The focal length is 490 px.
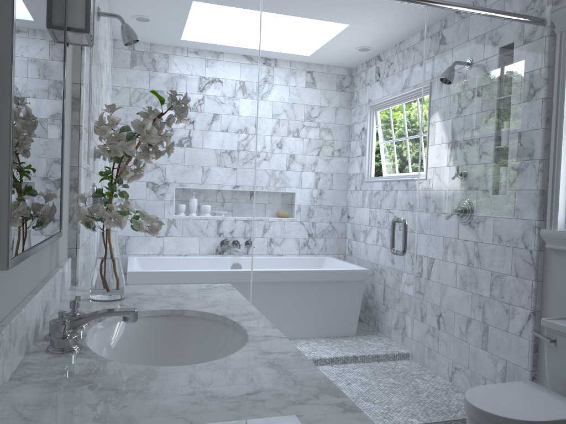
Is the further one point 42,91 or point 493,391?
point 493,391

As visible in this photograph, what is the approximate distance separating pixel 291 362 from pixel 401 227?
15.8ft

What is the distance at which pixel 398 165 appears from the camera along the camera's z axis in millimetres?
6350

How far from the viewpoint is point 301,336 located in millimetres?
5152

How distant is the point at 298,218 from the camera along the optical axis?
6293 millimetres

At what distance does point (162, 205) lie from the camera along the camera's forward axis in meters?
6.19

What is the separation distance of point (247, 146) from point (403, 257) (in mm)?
2516

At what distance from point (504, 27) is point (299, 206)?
3455 millimetres

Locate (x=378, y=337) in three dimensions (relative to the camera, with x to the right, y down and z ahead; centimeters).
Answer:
(105, 139, 540)

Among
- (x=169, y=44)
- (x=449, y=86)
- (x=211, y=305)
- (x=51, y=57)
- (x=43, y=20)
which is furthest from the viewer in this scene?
(x=169, y=44)

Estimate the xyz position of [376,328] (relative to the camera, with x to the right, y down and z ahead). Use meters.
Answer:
(1.06, 1.33, 5.60)

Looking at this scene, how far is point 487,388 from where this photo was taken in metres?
2.10

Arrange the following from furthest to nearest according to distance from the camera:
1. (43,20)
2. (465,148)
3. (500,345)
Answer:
(465,148), (500,345), (43,20)

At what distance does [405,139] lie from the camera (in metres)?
6.37

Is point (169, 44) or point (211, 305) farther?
point (169, 44)

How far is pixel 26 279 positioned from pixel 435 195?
198 inches

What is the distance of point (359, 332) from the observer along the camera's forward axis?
18.0 ft

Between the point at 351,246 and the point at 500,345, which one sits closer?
the point at 500,345

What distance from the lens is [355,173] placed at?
6619 millimetres

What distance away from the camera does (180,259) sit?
5915 millimetres

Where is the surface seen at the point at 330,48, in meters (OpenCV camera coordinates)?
(0.66, -2.30, 6.88)

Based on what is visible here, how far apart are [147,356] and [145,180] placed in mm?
5113

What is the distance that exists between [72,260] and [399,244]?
14.1 ft
